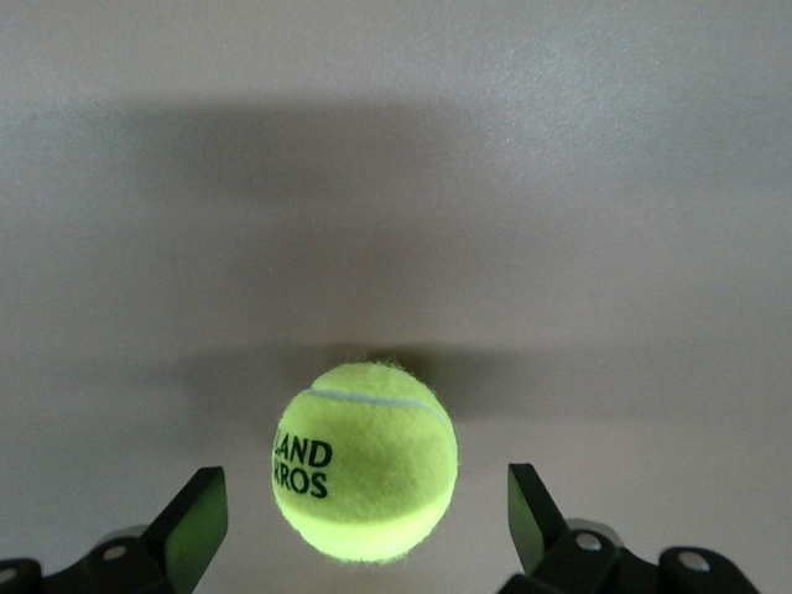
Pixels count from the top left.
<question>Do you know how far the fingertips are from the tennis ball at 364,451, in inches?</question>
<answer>about 0.7 in</answer>
